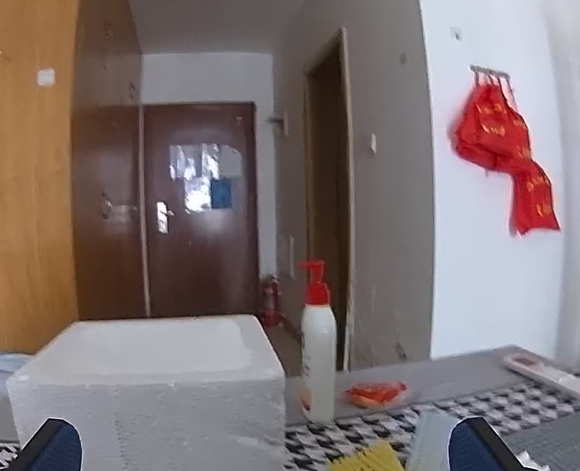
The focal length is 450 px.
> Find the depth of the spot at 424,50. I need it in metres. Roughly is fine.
Depth: 1.53 metres.
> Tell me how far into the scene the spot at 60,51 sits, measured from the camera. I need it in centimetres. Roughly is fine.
Estimated at 131 centimetres.
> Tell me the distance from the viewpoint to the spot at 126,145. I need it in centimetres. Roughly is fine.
Depth: 285 centimetres.
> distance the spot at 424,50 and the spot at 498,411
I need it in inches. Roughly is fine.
It's about 55 inches.
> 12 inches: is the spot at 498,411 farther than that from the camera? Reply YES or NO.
YES
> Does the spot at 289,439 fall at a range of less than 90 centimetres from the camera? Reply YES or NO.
YES
